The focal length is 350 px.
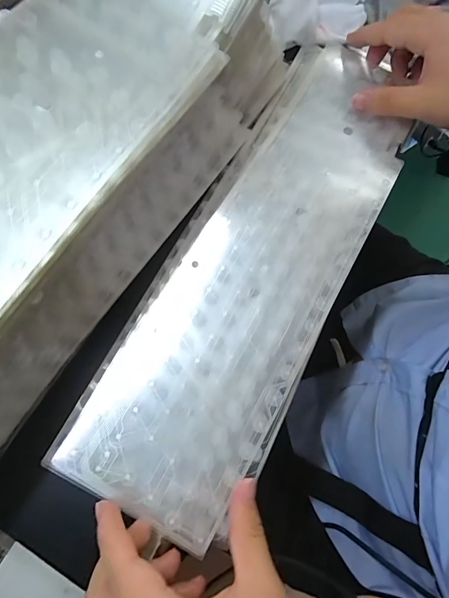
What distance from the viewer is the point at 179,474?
23.7 cm

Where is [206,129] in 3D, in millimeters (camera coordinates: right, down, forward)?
(-13, -131, 265)

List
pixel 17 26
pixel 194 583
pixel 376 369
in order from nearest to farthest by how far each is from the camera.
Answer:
1. pixel 17 26
2. pixel 194 583
3. pixel 376 369

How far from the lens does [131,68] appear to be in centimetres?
20.1

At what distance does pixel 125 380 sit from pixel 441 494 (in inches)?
9.32

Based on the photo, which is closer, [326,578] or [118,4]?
[118,4]

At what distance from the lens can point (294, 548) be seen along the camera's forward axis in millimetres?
380

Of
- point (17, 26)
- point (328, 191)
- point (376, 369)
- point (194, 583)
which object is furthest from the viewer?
point (376, 369)

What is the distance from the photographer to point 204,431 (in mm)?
243

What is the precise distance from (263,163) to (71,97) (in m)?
0.150

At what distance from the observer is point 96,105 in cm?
19.4

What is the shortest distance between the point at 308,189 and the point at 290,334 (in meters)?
0.121

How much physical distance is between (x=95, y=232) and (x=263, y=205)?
0.126 metres

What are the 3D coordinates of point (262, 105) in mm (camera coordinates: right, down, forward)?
(35, -174, 303)

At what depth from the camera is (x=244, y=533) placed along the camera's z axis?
0.212m

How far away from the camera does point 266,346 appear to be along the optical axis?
24.9 cm

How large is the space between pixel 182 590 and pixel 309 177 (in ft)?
0.992

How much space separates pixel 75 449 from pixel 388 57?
42.7cm

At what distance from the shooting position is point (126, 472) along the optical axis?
0.777 feet

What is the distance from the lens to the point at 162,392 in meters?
0.248

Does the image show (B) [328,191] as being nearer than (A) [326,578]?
Yes

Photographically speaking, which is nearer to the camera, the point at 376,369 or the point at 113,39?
the point at 113,39

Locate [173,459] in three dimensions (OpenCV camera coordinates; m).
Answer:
(-0.032, 0.104, 0.239)
